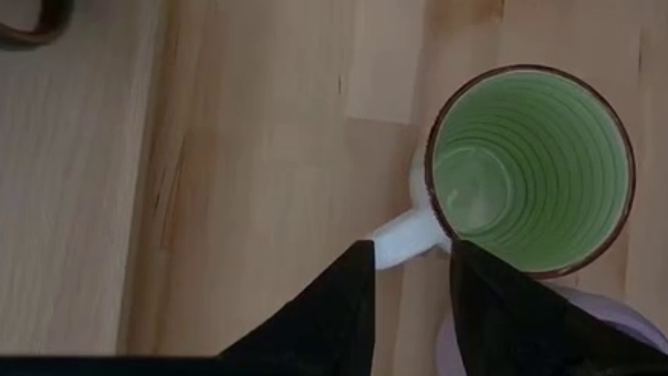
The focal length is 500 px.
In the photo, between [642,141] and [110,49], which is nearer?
[110,49]

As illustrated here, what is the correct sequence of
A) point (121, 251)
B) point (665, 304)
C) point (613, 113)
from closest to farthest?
point (613, 113) < point (121, 251) < point (665, 304)

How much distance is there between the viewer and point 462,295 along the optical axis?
9.5 cm

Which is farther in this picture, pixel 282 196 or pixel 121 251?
pixel 282 196

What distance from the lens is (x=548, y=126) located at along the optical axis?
0.731 ft

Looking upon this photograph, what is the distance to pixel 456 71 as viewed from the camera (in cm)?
30.3

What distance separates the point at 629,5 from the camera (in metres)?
0.308

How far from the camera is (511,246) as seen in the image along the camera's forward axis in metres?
0.240

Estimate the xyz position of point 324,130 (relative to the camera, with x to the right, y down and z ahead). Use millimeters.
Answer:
(-5, -35, 300)

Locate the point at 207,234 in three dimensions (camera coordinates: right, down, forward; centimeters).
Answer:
(-7.3, 2.7, 29.5)

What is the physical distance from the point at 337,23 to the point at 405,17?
43 mm

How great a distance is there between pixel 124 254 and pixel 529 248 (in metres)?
0.194

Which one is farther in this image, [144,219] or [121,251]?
[144,219]

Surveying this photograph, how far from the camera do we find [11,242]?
9.88 inches

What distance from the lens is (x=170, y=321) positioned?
0.291 meters

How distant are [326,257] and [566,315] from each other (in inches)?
9.01

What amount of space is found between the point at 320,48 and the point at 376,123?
0.058m

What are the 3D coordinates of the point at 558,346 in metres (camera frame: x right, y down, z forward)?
(0.029, 0.020, 0.061)

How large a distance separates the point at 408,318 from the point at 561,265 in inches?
4.67

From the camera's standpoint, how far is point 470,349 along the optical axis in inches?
3.55

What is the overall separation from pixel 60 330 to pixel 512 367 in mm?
240

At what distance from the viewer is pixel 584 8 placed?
0.308m

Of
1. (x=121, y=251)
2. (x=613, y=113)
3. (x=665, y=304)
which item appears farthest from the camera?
(x=665, y=304)
